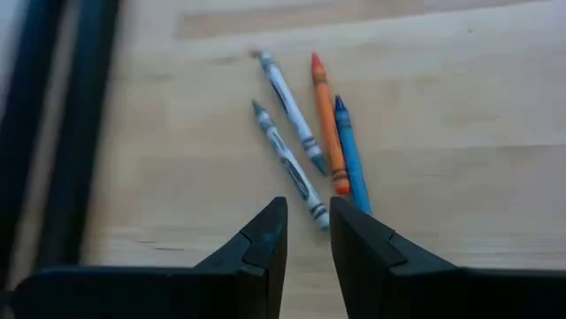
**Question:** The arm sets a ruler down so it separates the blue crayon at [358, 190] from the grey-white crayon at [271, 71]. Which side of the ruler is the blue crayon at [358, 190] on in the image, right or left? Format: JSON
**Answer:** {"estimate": "right"}

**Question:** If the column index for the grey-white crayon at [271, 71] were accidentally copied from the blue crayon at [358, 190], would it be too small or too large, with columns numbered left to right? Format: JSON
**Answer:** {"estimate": "too large"}

